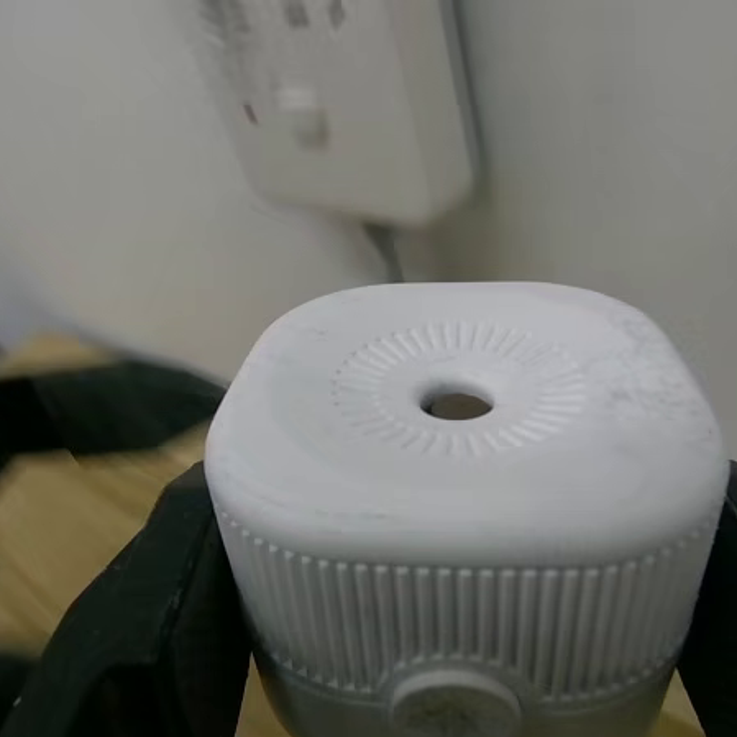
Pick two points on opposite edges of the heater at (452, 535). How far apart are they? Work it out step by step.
Real size ≈ 5.0 cm
Opposite edges: (220, 535), (714, 535)
Size in the image = 714 - 220 = 494 px
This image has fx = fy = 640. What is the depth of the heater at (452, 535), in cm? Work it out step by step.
Distance = focal length * real size / size in the image = 640 * 5.0 / 494 = 6.5 cm
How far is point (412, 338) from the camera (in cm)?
8.8
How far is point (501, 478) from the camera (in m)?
0.06
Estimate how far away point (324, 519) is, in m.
0.06
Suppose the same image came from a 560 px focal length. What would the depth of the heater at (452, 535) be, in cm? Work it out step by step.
Distance = focal length * real size / size in the image = 560 * 5.0 / 494 = 5.7 cm
